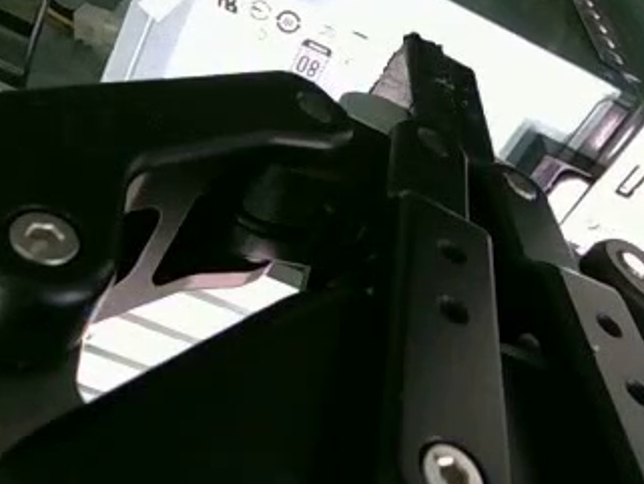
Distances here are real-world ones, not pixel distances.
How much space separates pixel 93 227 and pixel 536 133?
174mm

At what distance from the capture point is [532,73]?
0.21 metres

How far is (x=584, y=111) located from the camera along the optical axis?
22.0 cm

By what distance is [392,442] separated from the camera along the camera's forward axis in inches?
2.55

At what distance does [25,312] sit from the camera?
0.07 meters

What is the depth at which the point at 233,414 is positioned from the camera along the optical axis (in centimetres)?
7.3

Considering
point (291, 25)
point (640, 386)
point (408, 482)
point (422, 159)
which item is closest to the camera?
point (408, 482)

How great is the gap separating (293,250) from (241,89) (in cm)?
2.4

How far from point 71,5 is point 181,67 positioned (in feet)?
0.36

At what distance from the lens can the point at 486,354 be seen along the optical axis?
0.08 metres

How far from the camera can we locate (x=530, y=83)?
0.711 ft

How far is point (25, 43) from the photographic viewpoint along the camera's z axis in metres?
0.23

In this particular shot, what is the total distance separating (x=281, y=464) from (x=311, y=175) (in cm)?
4.6

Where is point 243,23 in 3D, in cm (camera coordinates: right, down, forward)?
(-2.1, -6.0, 21.3)

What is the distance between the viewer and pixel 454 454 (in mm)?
66

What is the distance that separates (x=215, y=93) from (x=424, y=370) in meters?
0.05

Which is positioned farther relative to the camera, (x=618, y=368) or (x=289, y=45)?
(x=289, y=45)

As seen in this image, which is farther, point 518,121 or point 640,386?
point 518,121

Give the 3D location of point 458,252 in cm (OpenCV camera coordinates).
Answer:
(1.6, 0.1, 9.2)

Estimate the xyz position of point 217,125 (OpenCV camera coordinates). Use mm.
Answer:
(-13, -15, 99)

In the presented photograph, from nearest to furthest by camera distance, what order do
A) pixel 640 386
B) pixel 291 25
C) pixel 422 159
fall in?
1. pixel 640 386
2. pixel 422 159
3. pixel 291 25

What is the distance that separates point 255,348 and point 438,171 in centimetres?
4.3

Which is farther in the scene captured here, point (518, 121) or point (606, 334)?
point (518, 121)
